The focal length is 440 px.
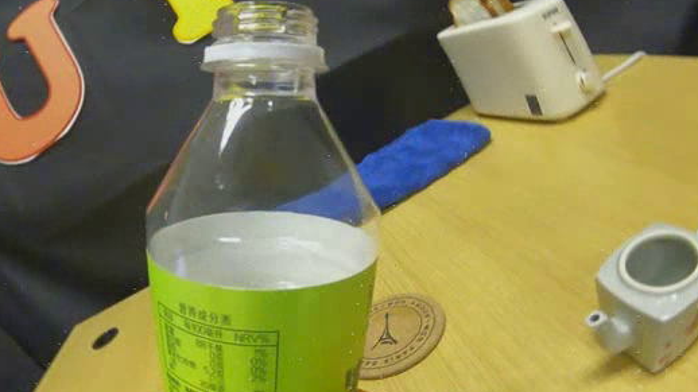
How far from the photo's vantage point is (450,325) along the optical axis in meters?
0.289

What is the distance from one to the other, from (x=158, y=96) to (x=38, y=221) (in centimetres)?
33.5

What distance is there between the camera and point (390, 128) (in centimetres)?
66.5

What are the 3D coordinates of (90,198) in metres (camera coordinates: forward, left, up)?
(0.613, 0.418, 0.001)

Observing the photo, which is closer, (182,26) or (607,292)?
(607,292)

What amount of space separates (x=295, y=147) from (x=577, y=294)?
251 millimetres

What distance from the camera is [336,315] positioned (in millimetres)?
95

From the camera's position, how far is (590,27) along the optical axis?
683 mm

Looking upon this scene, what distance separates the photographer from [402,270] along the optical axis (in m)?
0.384

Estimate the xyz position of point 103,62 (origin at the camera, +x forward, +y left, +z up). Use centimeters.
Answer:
(56.9, 37.3, 25.1)

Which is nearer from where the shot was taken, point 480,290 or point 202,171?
point 202,171

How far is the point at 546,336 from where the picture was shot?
0.240m

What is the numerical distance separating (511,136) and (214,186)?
0.527 meters

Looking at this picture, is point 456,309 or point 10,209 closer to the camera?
point 456,309

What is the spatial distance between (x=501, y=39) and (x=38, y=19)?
71.3cm

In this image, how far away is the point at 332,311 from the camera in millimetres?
94

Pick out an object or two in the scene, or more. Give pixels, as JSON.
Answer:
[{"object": "water bottle", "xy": [262, 271]}, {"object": "teapot", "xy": [656, 292]}]

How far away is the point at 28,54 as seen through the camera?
1.804 feet
